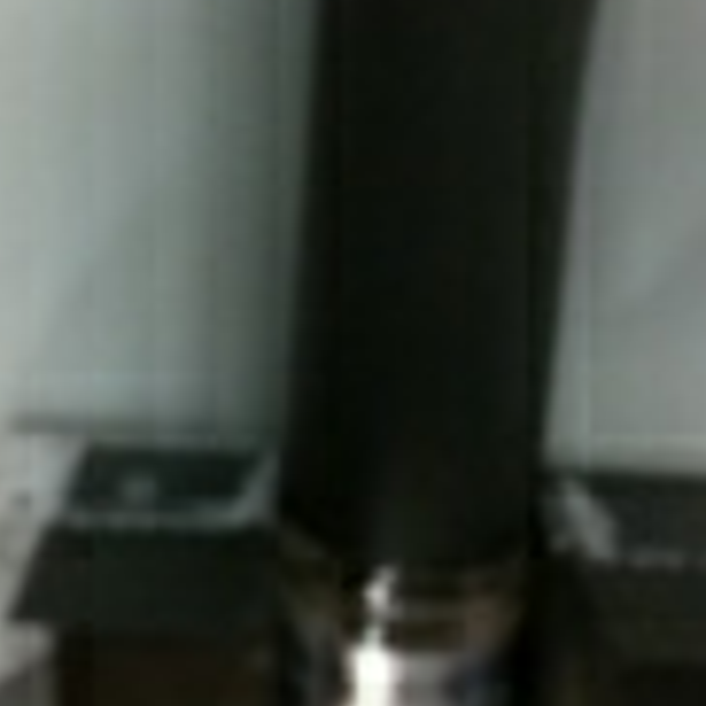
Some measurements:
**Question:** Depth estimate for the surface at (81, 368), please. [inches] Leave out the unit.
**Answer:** 2.4

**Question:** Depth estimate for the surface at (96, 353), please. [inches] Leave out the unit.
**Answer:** 2.4

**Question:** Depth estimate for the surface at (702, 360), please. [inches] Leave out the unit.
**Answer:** 2.4

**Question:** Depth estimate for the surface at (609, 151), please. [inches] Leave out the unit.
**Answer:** 2.3

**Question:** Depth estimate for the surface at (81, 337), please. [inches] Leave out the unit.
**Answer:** 2.3

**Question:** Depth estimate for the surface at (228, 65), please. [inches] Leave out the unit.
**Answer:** 2.2

